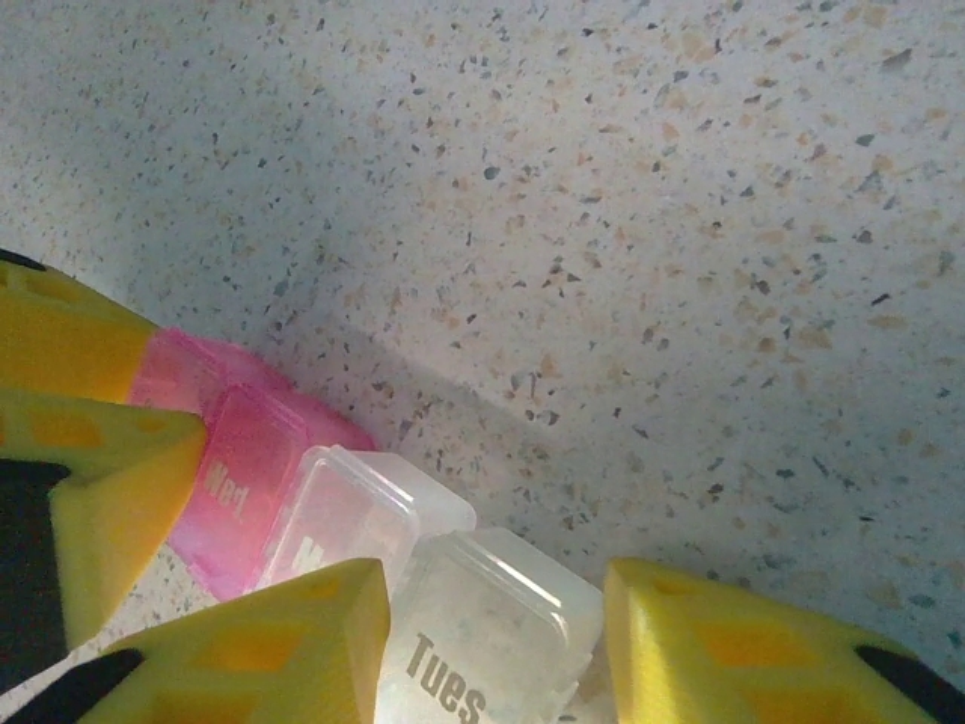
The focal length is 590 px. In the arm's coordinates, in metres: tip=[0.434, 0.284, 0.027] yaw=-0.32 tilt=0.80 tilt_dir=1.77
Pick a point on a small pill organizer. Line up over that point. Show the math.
Small pill organizer: at (498, 626)
Going straight down, the gripper lands at: (493, 587)
Gap right in the picture ≈ 0.002 m
Gap up in the picture ≈ -0.006 m
Picture right, in the arm's axes = (cos(yaw), sin(yaw)) = (cos(-0.32), sin(-0.32)) = (0.949, -0.315)
Picture up, in the arm's axes = (-sin(yaw), cos(yaw)) = (0.315, 0.949)
Move = gap right × picture right + gap up × picture up = 0.002 × (0.949, -0.315) + (-0.006) × (0.315, 0.949) = (0.000, -0.006) m
Target = tip + move = (0.434, 0.284) + (0.000, -0.006) = (0.434, 0.278) m
Distance to move = √(0.000² + (-0.006)²) = 0.006 m
Already lined up (within 0.02 m)? 0.006 < 0.02, so yes
